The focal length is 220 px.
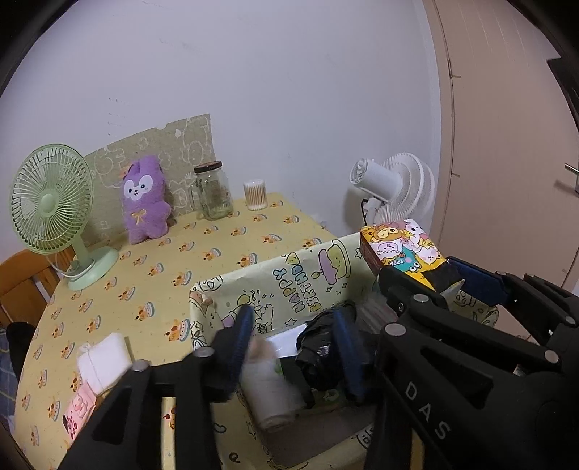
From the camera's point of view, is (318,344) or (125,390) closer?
(125,390)

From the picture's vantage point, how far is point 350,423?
13.5cm

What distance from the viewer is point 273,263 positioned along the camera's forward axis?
0.605 feet

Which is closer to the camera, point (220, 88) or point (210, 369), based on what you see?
point (210, 369)

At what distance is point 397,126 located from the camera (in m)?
0.746

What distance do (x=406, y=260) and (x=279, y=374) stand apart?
0.384 ft

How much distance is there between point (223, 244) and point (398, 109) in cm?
86.8

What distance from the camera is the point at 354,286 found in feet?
0.756

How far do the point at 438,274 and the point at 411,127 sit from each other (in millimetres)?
979

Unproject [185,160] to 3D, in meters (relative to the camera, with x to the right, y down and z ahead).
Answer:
(-0.300, -0.261, 0.539)

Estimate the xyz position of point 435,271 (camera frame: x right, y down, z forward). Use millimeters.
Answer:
(90, 12, 119)

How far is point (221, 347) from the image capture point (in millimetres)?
79

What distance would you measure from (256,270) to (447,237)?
47.38 inches

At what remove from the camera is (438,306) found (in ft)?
0.255

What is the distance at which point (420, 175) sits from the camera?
0.560 meters

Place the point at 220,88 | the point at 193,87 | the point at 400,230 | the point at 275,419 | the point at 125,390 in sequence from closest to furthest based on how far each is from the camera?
the point at 125,390
the point at 275,419
the point at 400,230
the point at 193,87
the point at 220,88

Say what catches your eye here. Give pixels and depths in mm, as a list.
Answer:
- blurred pale roll (270,387): 135 mm

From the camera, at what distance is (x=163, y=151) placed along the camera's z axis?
0.497m
